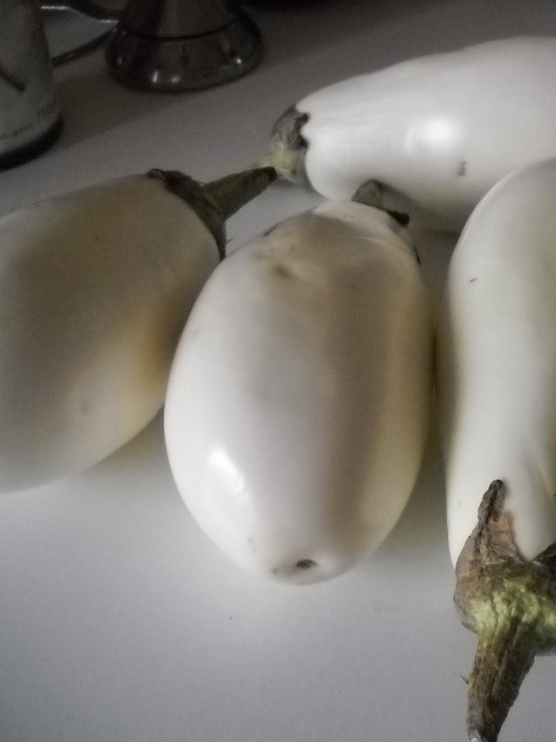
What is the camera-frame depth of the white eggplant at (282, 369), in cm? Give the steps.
Edges: (303, 212), (301, 584)
Actual size across the view ≈ 12.3 cm
Size in the image = √((303 - 301)² + (584 - 212)²) = 372 px
Focal length ≈ 1080 px
Depth = focal length × actual size / size in the image = 1080 × 12.3 / 372 = 35.7 cm
